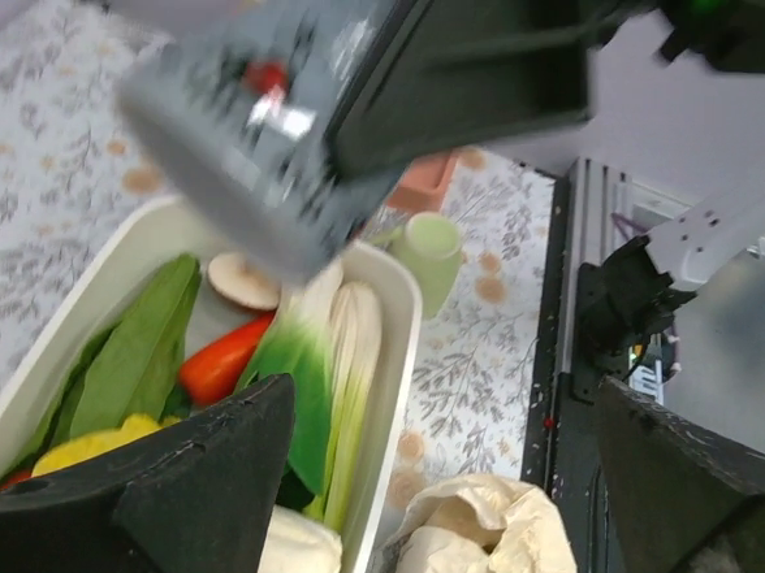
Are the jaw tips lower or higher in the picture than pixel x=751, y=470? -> Higher
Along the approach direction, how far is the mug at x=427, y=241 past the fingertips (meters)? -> 0.32m
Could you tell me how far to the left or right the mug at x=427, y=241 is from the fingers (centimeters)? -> Left 2cm
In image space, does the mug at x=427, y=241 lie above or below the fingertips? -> Above
